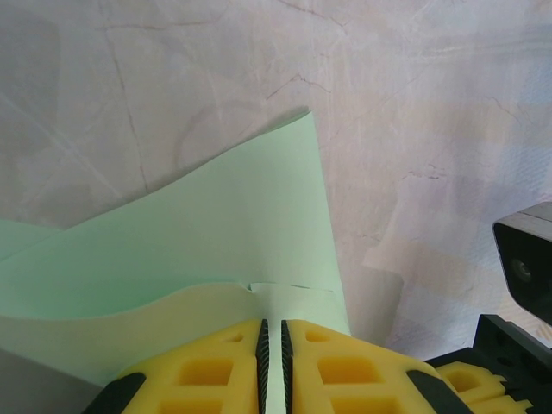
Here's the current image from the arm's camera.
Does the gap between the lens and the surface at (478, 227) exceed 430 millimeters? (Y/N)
N

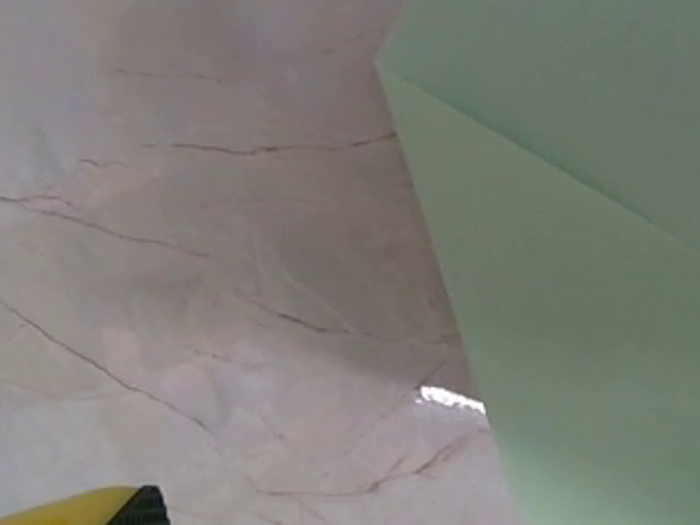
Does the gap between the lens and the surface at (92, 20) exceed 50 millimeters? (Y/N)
Y

